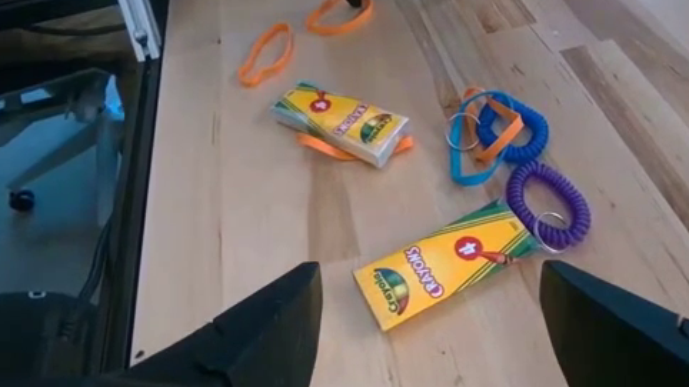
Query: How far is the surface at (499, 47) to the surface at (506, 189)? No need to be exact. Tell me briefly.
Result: About 14 cm, straight-line.
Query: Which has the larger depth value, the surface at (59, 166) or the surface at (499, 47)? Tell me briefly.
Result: The surface at (59, 166), I'd say.
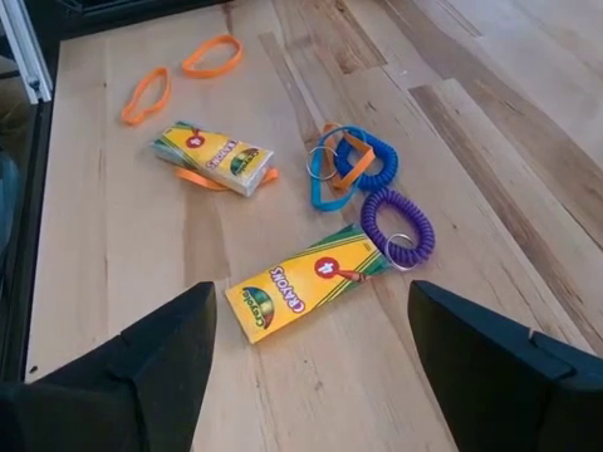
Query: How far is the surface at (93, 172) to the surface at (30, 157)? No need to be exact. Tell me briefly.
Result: About 7 cm, straight-line.
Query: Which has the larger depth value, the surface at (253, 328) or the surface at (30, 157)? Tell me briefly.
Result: The surface at (30, 157), I'd say.
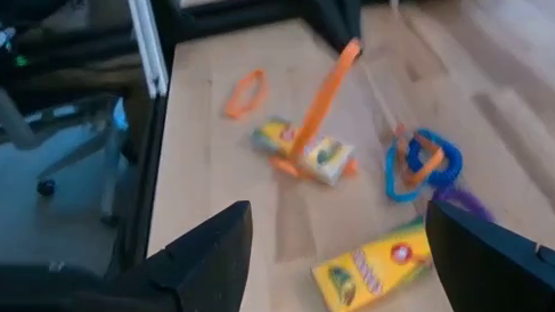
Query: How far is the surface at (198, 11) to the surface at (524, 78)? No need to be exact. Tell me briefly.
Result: About 42 cm, straight-line.
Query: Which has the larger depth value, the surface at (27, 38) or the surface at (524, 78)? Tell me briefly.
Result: The surface at (27, 38), I'd say.
